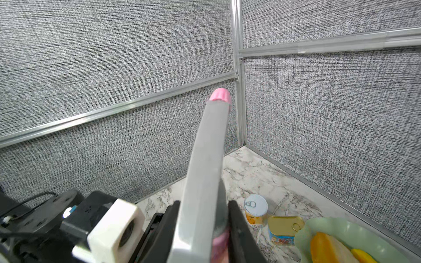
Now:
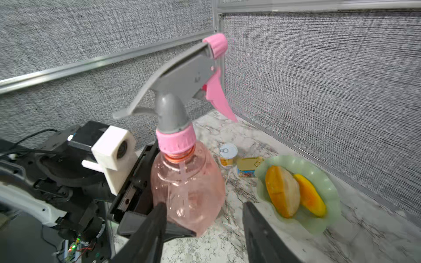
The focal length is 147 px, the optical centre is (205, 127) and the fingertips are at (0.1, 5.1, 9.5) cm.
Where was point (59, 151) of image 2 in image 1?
[44, 232]
